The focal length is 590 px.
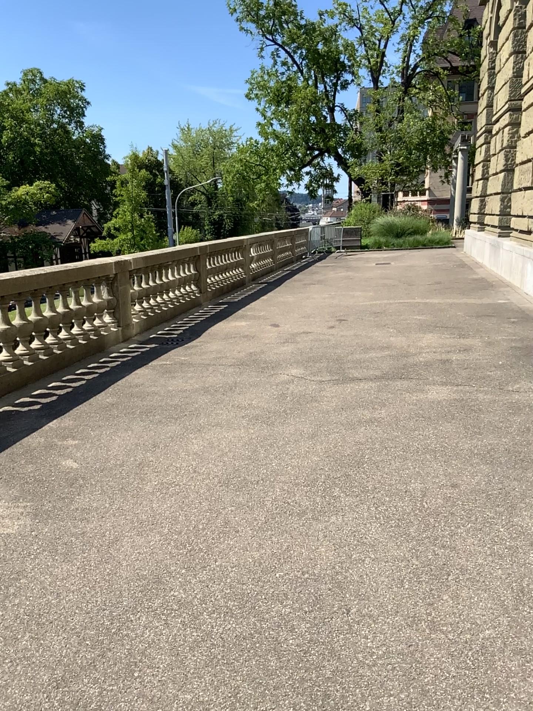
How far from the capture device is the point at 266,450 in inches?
151

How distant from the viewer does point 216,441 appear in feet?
13.1

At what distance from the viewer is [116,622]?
2.25 meters

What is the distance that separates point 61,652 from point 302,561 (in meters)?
1.02

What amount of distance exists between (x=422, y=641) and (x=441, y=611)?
0.62 feet

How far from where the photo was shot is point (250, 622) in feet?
7.25

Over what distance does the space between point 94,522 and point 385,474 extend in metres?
1.62

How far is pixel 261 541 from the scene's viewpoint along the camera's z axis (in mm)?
2748

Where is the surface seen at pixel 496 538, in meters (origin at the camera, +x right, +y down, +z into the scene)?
(1.05, 0.87, 2.68)

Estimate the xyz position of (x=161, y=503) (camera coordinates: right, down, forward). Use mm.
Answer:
(-561, 834, 3178)

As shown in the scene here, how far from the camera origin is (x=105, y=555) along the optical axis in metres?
2.70

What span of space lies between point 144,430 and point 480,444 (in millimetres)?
2316

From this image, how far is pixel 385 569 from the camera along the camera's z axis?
2488 millimetres

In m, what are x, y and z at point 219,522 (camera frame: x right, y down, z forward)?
(-0.23, 0.87, 2.94)

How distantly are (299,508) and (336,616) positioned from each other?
2.83 ft

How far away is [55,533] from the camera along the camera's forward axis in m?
2.93

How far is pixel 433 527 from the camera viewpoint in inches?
110
